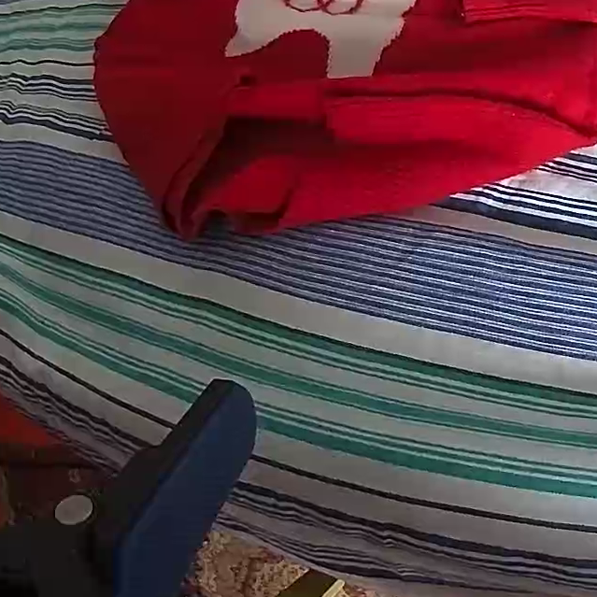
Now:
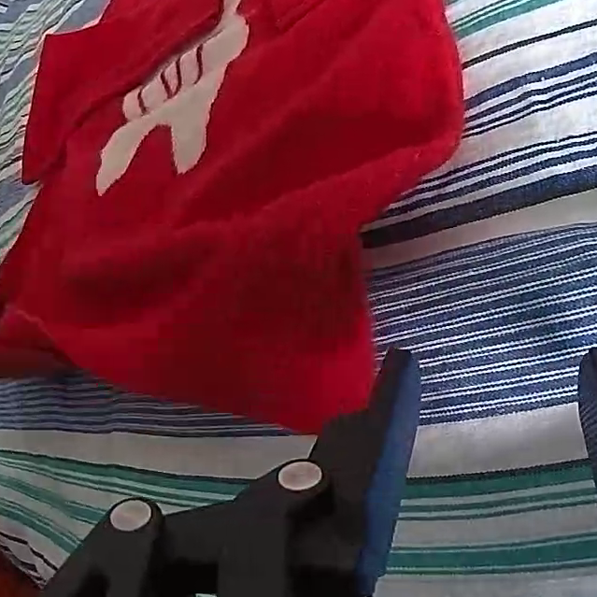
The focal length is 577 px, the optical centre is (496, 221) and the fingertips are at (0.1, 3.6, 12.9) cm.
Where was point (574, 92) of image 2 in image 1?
out of view
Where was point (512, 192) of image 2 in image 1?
out of view
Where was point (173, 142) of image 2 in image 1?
[329, 55]
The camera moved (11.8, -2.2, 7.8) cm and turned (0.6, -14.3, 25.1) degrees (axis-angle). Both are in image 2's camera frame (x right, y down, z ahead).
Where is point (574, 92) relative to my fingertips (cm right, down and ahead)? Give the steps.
In image 1: out of view, so can't triangulate
Estimated depth ≈ 18.1 cm
Right of the camera = (x - centre x) × depth / focal length = (574 - 496) × 18.1 / 577 = 2.4 cm
Down from the camera = (y - centre y) × depth / focal length = (92 - 221) × 18.1 / 577 = -4.0 cm
From the fingertips = (right, down, depth) - fingertips = (2.4, -4.0, 18.1) - (0.1, 3.6, 12.9) = (2.3, -7.6, 5.2) cm
Would closing now pinch that exact spot? no
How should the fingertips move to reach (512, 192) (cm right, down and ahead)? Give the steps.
In image 1: out of view, so can't triangulate
Estimated depth ≈ 17.6 cm
Right of the camera = (x - centre x) × depth / focal length = (512 - 496) × 17.6 / 577 = 0.5 cm
Down from the camera = (y - centre y) × depth / focal length = (192 - 221) × 17.6 / 577 = -0.9 cm
From the fingertips = (right, down, depth) - fingertips = (0.5, -0.9, 17.6) - (0.1, 3.6, 12.9) = (0.4, -4.5, 4.7) cm
Would closing now pinch that exact spot? no
